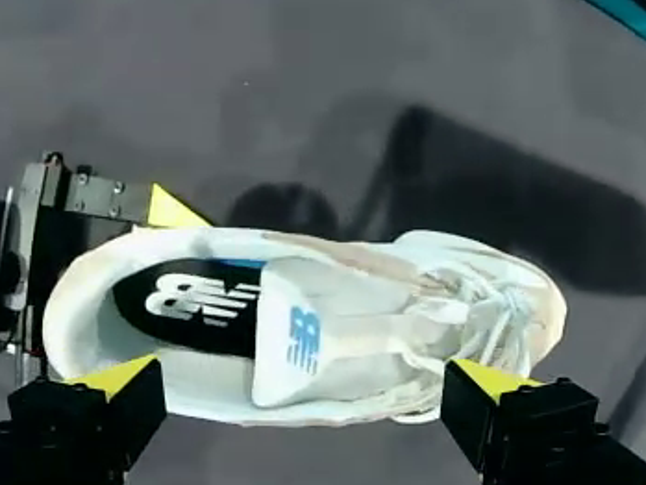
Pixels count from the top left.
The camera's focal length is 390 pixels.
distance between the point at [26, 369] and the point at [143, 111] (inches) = 7
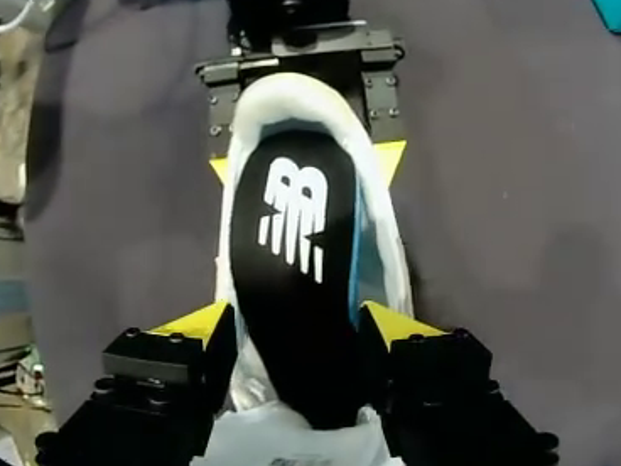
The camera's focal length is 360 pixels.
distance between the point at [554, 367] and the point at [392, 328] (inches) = 9
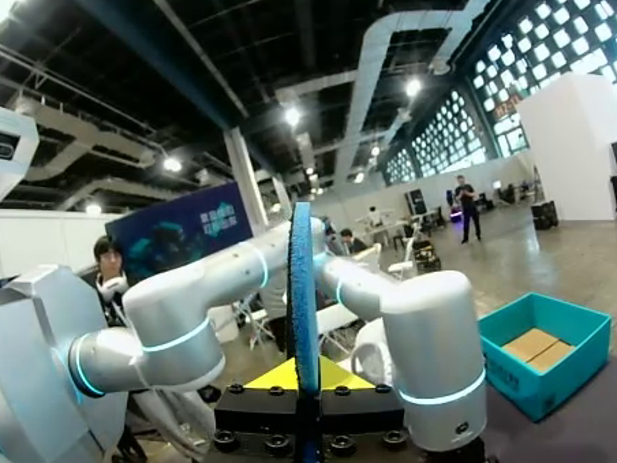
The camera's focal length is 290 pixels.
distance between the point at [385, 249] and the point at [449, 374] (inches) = 255
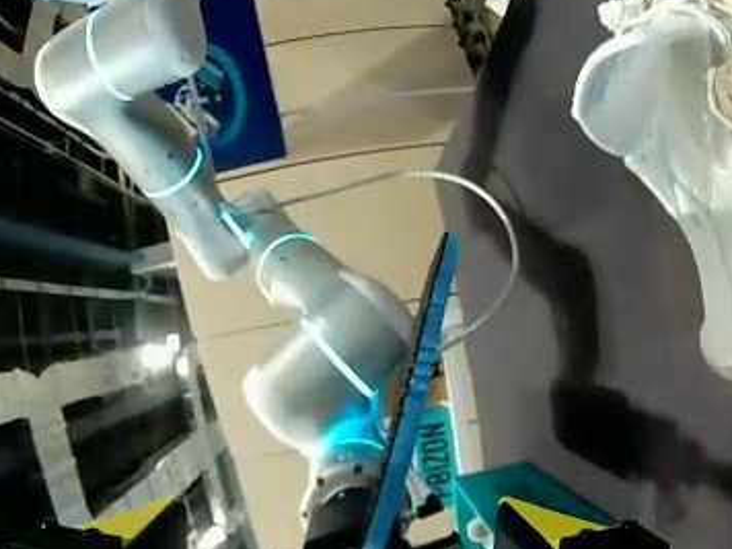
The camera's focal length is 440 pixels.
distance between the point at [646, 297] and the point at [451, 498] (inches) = 57
